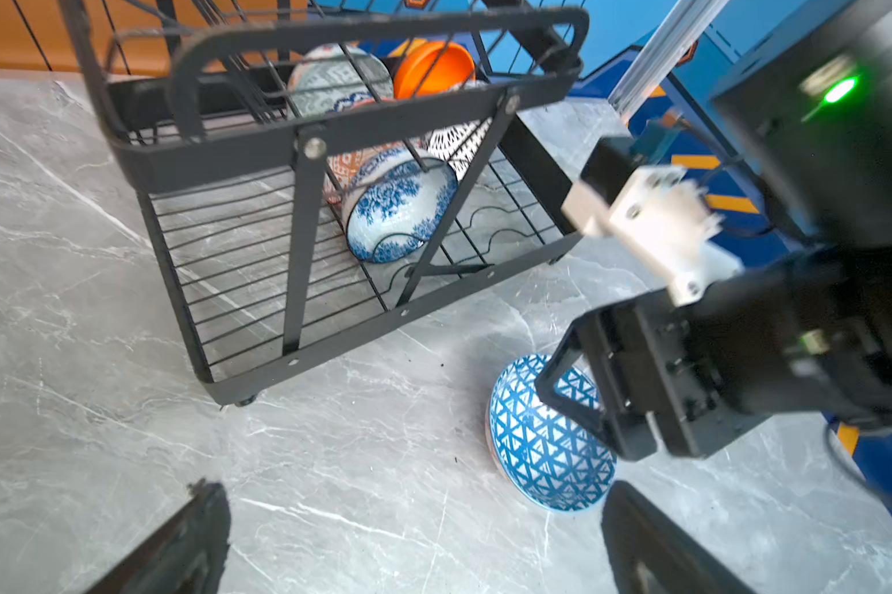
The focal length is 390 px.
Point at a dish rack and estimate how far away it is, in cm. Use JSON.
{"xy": [297, 294], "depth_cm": 21.3}
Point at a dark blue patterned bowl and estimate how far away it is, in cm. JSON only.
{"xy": [561, 466], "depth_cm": 33.0}
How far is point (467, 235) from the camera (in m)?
0.437
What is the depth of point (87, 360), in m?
0.295
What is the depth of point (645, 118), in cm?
72.4
